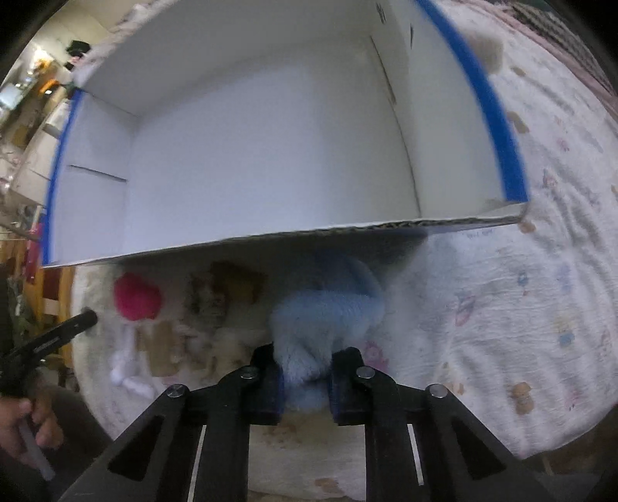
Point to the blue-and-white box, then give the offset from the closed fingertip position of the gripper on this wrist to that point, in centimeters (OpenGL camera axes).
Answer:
(270, 135), offset (-3.2, 14.9, -5.0)

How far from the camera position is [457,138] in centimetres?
7.0

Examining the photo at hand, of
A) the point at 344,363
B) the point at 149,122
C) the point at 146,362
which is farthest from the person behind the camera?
the point at 149,122

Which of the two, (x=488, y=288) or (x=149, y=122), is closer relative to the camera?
(x=488, y=288)

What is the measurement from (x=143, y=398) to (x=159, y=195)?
21.5 centimetres

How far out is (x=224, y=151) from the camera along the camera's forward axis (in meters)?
0.190

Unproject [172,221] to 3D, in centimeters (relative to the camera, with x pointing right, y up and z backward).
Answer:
(-13.3, 4.5, -20.4)

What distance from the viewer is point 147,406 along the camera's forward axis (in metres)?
0.169

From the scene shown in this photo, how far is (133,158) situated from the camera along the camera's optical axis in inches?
9.09

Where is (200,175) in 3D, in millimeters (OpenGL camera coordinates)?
(-100, 87, -196)

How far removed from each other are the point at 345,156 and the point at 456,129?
0.350 ft

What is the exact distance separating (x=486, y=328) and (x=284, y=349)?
0.135 metres

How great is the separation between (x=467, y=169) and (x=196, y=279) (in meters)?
0.189

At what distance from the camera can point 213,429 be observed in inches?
1.97

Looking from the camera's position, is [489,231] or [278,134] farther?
[278,134]

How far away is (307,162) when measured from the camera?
0.172 metres

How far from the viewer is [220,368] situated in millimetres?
164

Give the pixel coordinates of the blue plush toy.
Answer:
[325,321]

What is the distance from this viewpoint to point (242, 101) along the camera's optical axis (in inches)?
7.30
